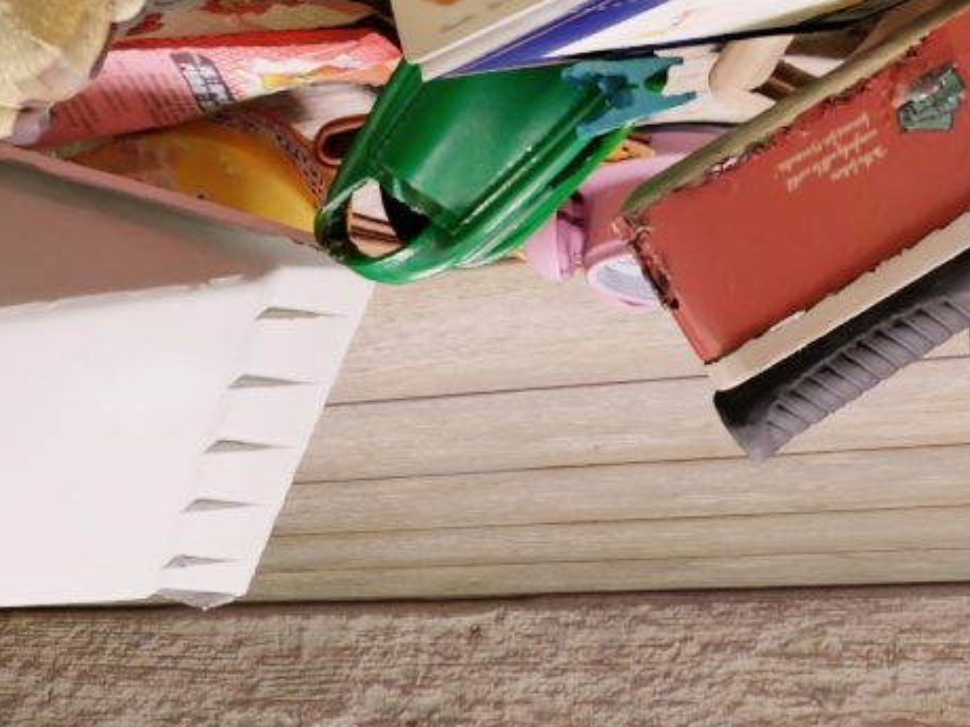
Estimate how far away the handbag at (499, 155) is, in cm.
65.7
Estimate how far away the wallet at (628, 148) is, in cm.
81.2
